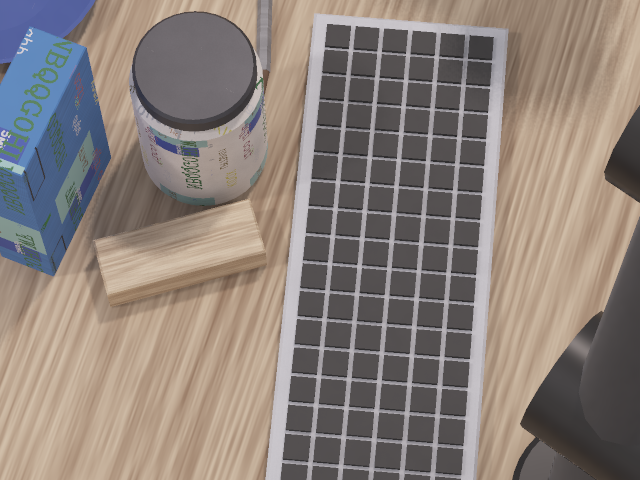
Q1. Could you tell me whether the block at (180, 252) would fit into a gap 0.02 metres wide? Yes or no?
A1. No

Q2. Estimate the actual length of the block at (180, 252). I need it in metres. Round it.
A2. 0.1 metres

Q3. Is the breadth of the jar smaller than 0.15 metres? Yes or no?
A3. Yes

